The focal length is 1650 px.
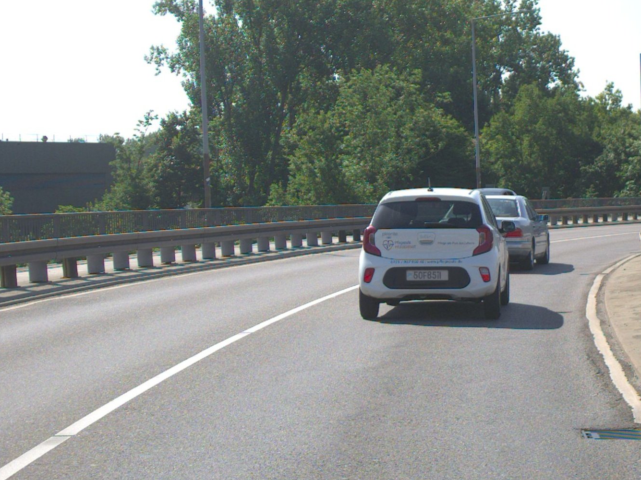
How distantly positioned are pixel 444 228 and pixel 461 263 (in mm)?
414

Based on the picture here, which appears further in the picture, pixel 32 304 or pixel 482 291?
pixel 32 304

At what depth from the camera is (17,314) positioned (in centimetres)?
1945

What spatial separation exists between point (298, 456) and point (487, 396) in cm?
295

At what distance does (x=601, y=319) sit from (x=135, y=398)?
308 inches

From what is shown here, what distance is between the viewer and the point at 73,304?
69.4ft

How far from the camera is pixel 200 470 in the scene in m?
9.03

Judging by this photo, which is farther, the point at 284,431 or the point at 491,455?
the point at 284,431

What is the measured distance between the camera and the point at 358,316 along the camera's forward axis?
62.9ft

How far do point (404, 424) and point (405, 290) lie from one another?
7.25m

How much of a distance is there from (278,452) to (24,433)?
178cm

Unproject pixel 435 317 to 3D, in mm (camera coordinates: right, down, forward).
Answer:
(1325, 886, 18958)

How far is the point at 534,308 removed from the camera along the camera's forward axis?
802 inches

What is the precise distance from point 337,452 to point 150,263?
2160 cm

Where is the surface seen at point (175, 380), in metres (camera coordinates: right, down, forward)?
(-1.13, 1.08, 12.87)

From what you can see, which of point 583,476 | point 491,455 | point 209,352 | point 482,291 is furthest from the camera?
point 482,291

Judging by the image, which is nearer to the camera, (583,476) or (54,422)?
(583,476)

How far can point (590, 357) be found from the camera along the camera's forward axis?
14.7 metres

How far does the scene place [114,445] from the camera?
384 inches

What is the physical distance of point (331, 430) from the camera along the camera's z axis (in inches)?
408

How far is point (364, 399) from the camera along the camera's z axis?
1174cm

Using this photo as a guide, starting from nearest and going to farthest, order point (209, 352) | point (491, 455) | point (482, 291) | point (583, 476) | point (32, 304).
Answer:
point (583, 476), point (491, 455), point (209, 352), point (482, 291), point (32, 304)

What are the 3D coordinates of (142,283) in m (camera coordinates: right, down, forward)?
(-2.76, 0.67, 25.56)
